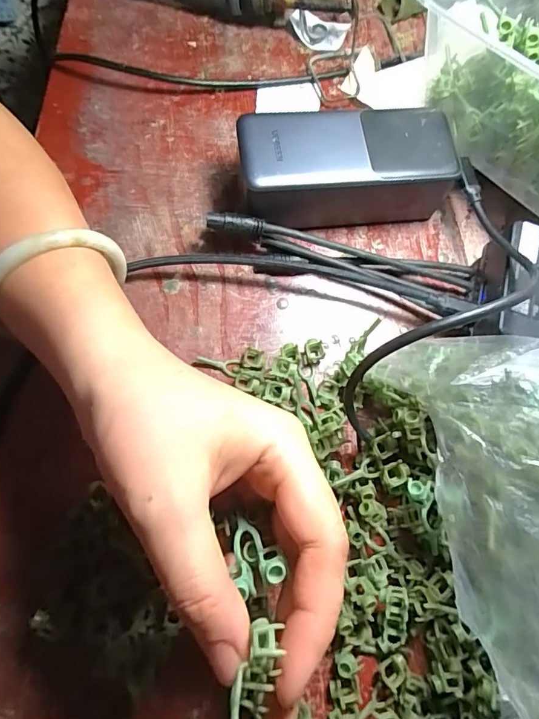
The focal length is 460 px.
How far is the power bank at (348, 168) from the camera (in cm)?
28.3
